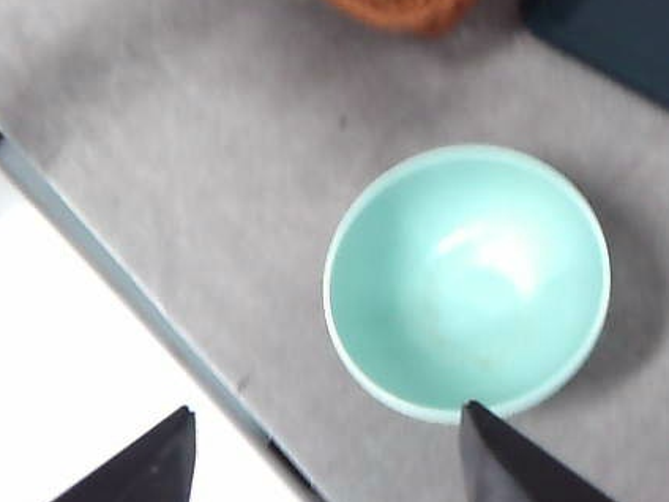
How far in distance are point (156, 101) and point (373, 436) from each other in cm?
26.0

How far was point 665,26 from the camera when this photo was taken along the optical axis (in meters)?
0.35

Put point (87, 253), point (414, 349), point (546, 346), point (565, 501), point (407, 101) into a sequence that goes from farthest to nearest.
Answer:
point (87, 253)
point (407, 101)
point (414, 349)
point (546, 346)
point (565, 501)

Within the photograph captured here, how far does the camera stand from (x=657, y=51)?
0.35m

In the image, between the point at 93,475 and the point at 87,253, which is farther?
the point at 87,253

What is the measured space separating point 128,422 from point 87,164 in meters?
0.17

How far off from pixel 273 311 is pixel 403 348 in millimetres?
84

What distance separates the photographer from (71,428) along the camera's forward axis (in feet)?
1.34

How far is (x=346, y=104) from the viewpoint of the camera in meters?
0.41

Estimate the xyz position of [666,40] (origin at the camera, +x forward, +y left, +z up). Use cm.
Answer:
(35.3, -16.2, 10.3)

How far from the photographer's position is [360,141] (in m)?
0.40

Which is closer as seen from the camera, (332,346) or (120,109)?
(332,346)

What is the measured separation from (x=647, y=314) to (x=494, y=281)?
2.69 inches

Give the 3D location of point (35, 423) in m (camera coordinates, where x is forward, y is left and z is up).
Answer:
(0.419, 0.176, -0.102)

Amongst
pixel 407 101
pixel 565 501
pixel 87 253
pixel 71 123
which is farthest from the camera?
pixel 71 123

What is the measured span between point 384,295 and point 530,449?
242mm

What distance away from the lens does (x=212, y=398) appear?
1.259ft

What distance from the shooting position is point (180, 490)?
11.0cm

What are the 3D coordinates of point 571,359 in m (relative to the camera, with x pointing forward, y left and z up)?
(0.270, -0.090, -0.041)

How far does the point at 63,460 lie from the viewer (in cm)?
40.4

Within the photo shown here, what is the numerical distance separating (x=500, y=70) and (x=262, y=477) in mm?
248

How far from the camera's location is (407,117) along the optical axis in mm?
396

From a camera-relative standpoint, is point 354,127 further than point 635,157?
Yes
